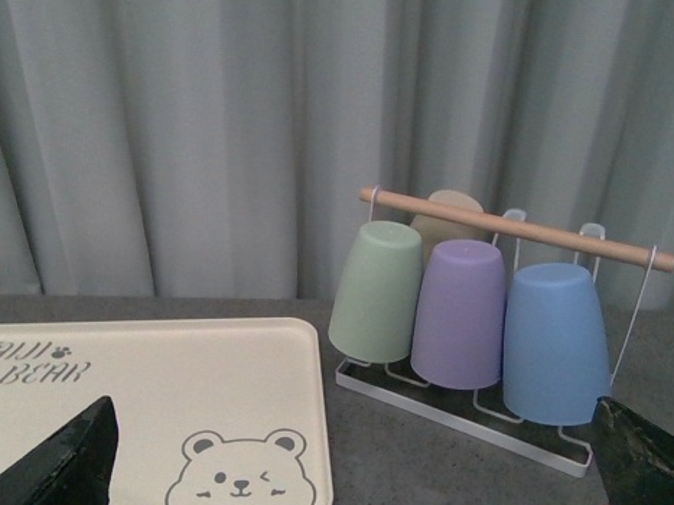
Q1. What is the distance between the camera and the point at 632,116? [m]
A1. Around 0.651 metres.

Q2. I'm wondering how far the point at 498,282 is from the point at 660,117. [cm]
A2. Around 33.9 centimetres.

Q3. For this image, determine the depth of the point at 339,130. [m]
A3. Depth: 0.621 metres.

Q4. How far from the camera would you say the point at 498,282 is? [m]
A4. The point at 498,282 sits about 0.455 metres away.

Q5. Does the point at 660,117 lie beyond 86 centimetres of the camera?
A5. No.

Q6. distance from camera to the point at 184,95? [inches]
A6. 23.0 inches from the camera.

